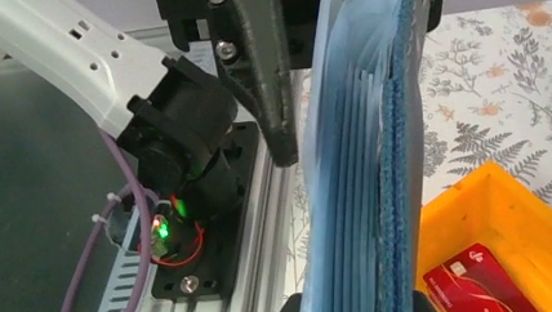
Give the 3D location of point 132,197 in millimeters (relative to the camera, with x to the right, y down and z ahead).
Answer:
(-139, 41, 574)

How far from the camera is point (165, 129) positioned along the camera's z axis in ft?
1.388

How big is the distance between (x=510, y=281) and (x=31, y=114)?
59.3 cm

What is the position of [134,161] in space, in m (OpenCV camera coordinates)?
(-0.135, 0.005, 0.567)

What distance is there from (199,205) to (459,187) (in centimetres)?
22.8

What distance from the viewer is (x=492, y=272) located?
0.403 meters

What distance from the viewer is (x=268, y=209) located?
0.532 meters

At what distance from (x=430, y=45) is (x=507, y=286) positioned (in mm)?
319

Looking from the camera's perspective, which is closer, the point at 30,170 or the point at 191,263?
the point at 191,263

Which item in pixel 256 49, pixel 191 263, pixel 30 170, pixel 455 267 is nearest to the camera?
pixel 256 49

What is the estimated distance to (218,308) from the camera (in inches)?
18.69

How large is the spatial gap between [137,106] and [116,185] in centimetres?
20.0

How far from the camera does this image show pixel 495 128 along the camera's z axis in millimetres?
515

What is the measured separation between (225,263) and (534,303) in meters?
0.252

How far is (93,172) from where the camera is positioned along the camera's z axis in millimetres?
623

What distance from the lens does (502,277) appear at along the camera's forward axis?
0.398 meters

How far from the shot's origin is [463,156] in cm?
50.4

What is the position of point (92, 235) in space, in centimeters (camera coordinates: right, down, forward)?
(-16.9, 7.3, 55.2)

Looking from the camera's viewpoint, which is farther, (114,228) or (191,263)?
(114,228)

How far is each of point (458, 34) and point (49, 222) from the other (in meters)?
0.483

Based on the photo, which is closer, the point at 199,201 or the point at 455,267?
the point at 455,267

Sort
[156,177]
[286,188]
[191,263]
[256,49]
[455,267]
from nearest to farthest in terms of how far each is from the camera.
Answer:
[256,49] → [455,267] → [156,177] → [191,263] → [286,188]

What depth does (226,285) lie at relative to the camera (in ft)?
1.565
